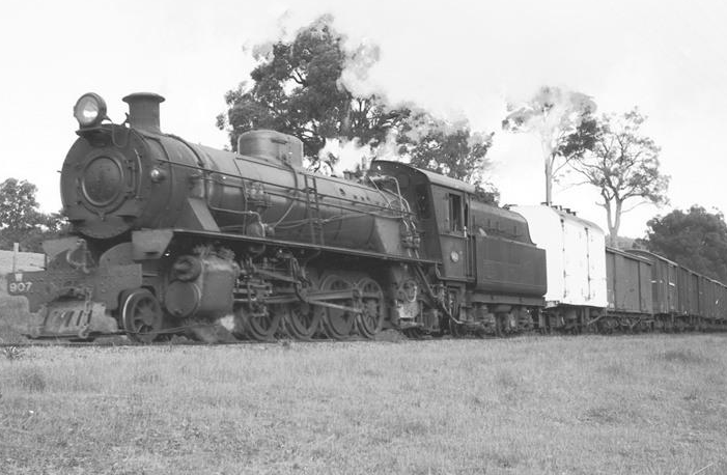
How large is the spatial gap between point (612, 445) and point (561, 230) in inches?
757

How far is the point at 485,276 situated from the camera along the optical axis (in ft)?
63.5

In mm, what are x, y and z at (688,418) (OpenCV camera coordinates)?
(3035, 1692, 7191)

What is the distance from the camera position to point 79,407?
5.65 m

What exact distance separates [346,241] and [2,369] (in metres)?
9.69

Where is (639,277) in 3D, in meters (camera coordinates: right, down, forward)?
(11.38, 1.65, 31.78)

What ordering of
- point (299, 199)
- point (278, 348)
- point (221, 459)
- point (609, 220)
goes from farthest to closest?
point (609, 220), point (299, 199), point (278, 348), point (221, 459)

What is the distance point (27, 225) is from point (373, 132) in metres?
23.7

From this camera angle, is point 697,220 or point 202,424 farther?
point 697,220

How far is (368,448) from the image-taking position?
17.6ft

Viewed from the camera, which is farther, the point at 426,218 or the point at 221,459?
the point at 426,218

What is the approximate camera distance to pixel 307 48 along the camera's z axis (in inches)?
1156

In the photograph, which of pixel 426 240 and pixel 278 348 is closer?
pixel 278 348

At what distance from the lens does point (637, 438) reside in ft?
20.2

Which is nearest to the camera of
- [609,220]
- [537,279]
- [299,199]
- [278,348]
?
[278,348]

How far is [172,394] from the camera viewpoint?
644 cm

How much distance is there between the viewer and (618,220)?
155 feet

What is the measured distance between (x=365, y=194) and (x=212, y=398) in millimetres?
10801

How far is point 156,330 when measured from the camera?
1207cm

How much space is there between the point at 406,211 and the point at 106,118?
25.2 ft

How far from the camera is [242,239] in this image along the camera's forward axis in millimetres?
12559

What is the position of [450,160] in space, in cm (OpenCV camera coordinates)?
(380, -337, 3367)

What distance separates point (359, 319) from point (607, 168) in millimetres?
34789
